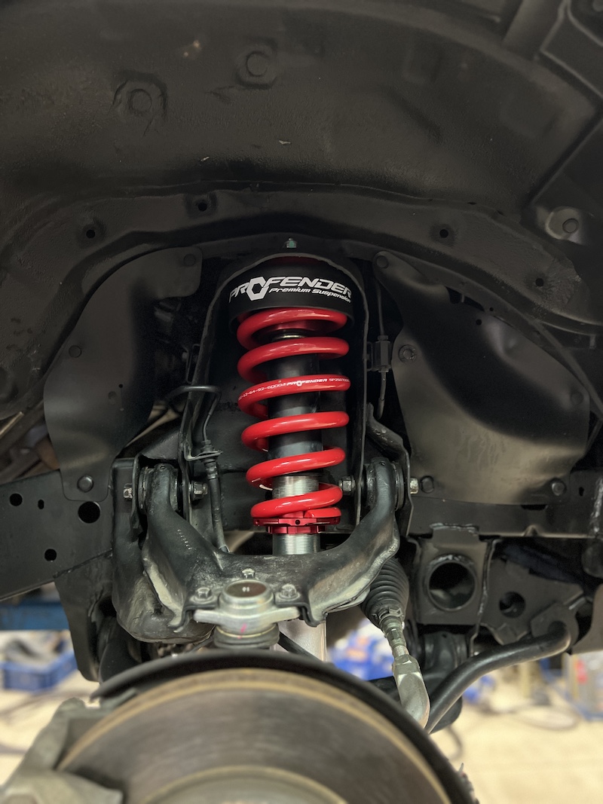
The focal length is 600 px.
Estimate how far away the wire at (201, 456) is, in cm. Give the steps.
Edge pixels: (208, 385), (219, 549)
Physical size ≈ 18.6 cm
Size in the image = √((219 - 208)² + (549 - 385)²) = 164 px
Distance from the camera = focal length × physical size / size in the image = 600 × 18.6 / 164 = 68.0 cm
